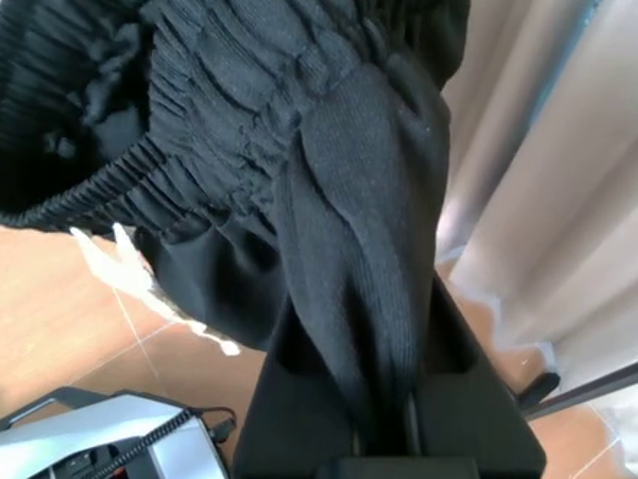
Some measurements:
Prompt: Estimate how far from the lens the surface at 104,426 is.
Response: 84.7 cm

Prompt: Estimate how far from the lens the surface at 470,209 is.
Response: 103.0 cm

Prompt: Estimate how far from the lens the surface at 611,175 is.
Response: 70.4 cm

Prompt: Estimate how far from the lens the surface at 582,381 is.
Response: 99.1 cm

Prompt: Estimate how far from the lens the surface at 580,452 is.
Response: 106.6 cm

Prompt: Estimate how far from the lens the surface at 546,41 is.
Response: 63.1 cm

